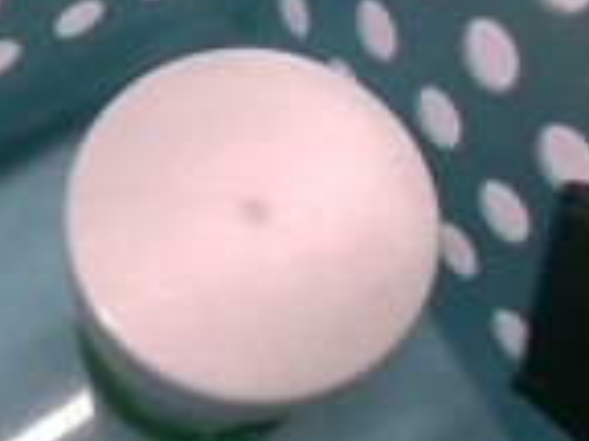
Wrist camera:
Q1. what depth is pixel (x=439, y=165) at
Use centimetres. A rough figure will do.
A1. Roughly 13 cm.

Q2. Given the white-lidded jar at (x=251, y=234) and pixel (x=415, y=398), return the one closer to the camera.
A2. The white-lidded jar at (x=251, y=234).

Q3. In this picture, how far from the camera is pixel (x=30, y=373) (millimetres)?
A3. Roughly 140 mm.

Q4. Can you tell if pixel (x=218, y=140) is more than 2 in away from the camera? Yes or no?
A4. Yes.

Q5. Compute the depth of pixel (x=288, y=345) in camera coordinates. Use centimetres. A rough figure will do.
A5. Roughly 9 cm.

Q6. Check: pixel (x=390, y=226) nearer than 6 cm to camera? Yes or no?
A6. No.

